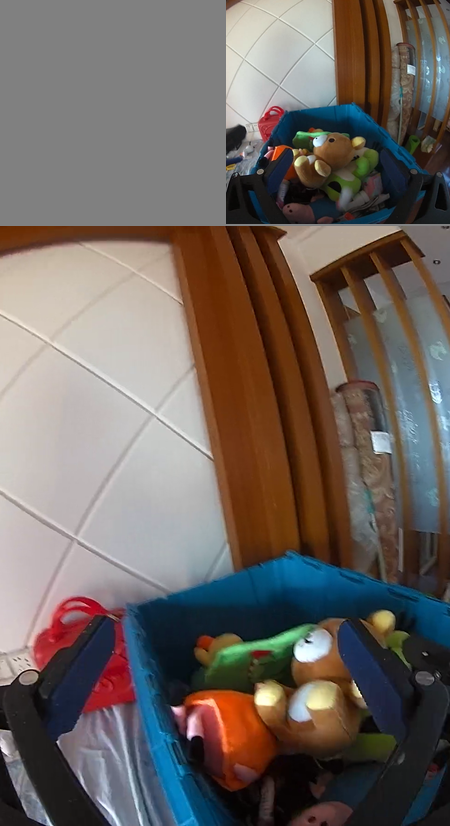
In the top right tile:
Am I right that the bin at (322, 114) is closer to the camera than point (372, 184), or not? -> No.
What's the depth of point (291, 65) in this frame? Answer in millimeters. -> 683 mm.
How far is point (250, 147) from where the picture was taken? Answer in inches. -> 23.3 in.
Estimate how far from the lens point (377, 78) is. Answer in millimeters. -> 767 mm.
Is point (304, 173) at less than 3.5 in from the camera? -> No.
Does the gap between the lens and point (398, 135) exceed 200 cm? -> No.
